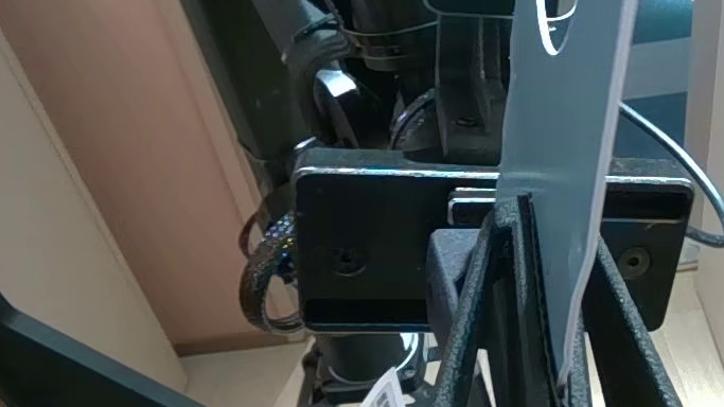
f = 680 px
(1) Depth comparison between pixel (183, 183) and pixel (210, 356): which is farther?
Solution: Pixel (210, 356)
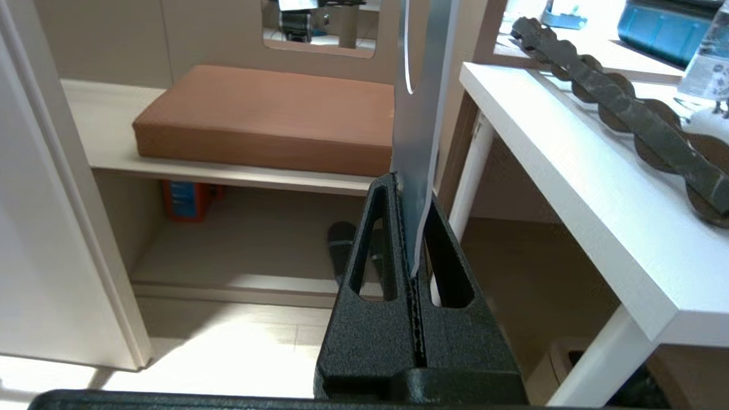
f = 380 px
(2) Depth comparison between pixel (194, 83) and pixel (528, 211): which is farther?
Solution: Pixel (528, 211)
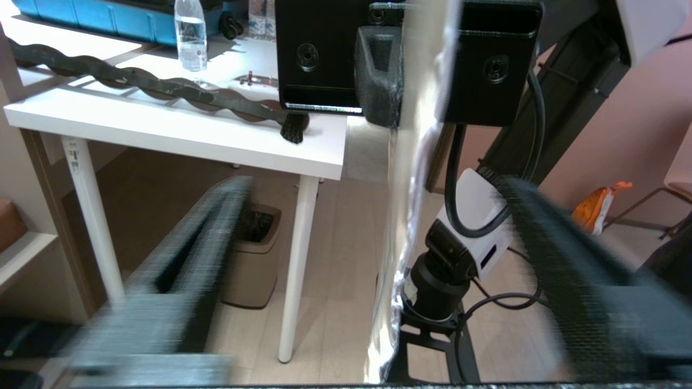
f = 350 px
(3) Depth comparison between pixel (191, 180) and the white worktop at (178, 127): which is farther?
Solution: Pixel (191, 180)
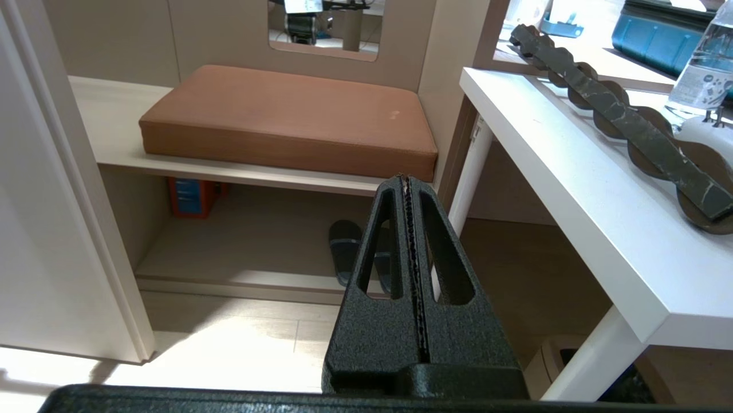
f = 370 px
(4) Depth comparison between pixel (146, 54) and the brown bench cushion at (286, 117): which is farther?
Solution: Pixel (146, 54)
